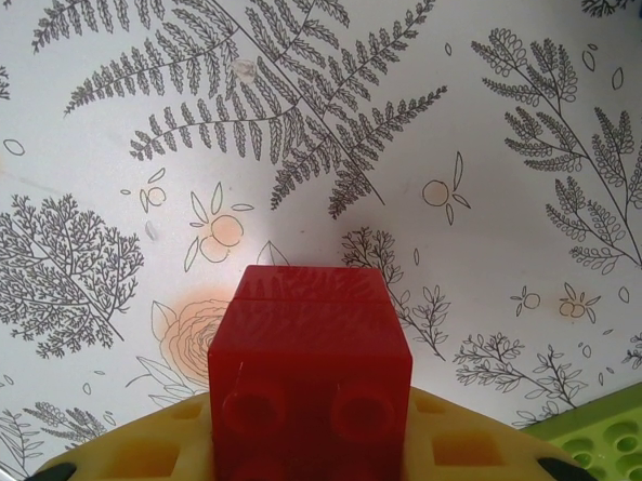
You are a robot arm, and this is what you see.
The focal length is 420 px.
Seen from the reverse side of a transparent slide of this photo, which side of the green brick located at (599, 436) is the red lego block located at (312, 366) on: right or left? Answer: right
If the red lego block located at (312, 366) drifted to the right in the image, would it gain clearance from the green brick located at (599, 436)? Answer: no
